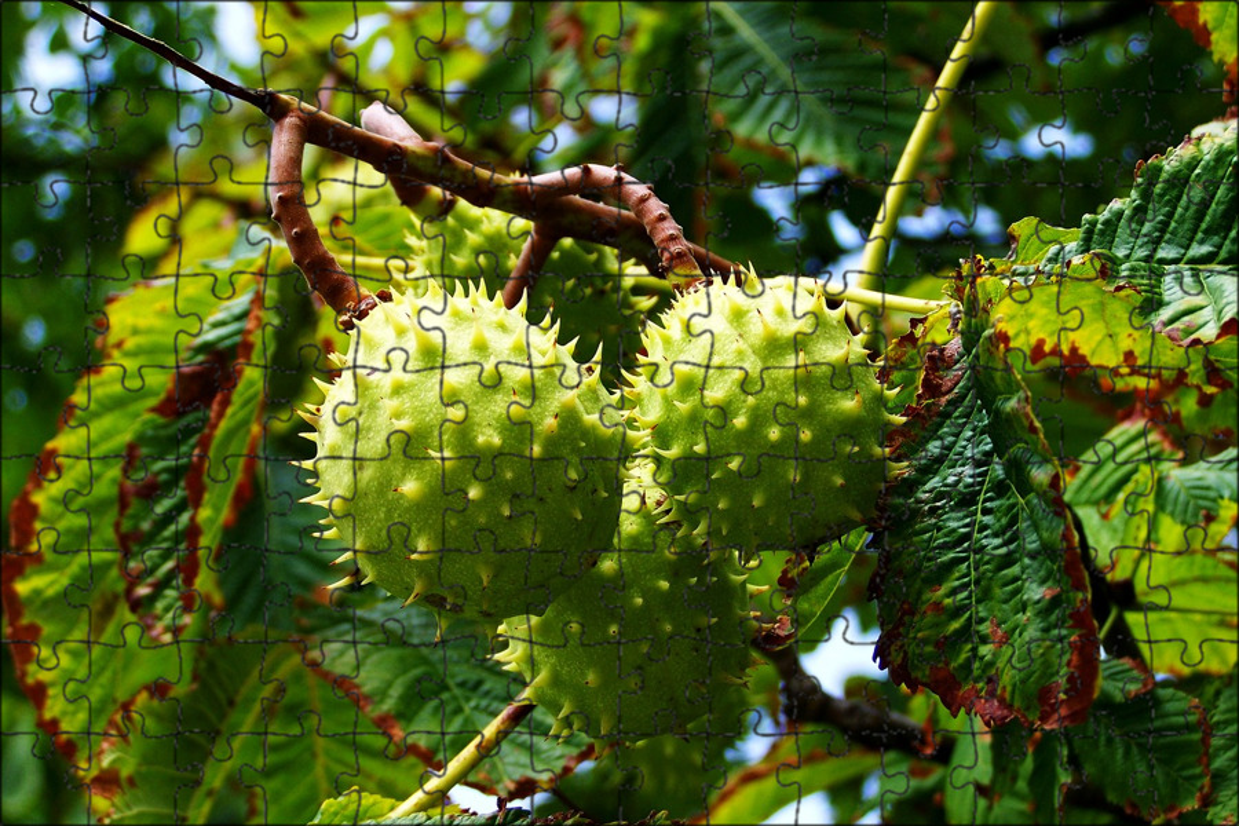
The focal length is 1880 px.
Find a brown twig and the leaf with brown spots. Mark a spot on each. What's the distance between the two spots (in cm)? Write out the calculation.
Brown twig: at (516, 193), depth ≈ 35.3 cm
Leaf with brown spots: at (983, 552), depth ≈ 32.4 cm
Gap in the image plane ≈ 10.5 cm
Depth gap = 35.3 - 32.4 = 2.9 cm
Straight-line distance = sqrt(gap in the image plane^2 + depth gap^2) = sqrt(10.5^2 + 2.9^2) = 10.9 cm
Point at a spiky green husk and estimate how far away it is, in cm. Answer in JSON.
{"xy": [467, 454], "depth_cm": 30.0}
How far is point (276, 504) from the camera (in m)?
0.492
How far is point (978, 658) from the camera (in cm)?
32.3
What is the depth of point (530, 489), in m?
0.303
